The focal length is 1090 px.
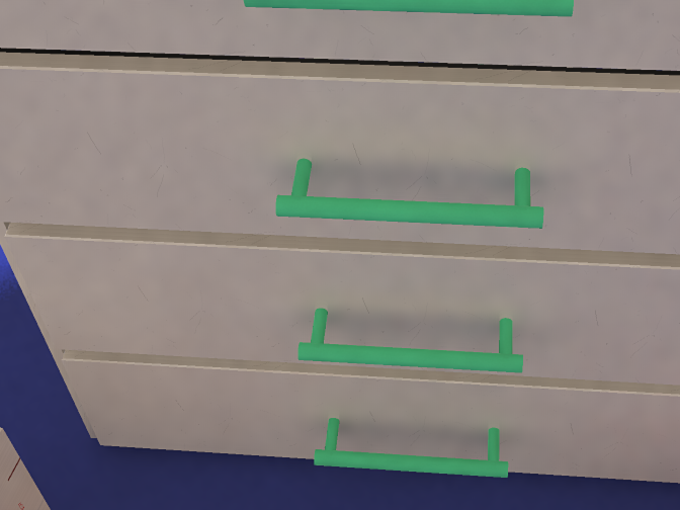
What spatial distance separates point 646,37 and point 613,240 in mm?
142

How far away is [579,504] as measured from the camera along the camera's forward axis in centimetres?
80.1

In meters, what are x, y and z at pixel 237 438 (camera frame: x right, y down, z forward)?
(-0.077, 0.137, 0.812)

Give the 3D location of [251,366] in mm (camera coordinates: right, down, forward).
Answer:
(-60, 76, 738)

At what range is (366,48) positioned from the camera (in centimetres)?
50.5

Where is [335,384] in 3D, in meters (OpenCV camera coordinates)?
(-0.003, 0.088, 0.738)

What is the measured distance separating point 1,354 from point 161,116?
436 mm

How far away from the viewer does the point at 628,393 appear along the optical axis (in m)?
0.709

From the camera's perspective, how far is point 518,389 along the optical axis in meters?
0.719

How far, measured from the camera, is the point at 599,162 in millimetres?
546

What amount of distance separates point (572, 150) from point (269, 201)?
0.166 metres

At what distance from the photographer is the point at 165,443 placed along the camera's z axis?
83.0cm

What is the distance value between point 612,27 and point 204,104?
0.201 m

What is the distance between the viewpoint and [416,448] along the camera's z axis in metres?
0.796

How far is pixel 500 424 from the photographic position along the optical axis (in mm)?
757

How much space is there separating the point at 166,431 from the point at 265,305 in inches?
7.57

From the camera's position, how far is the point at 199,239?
25.09 inches
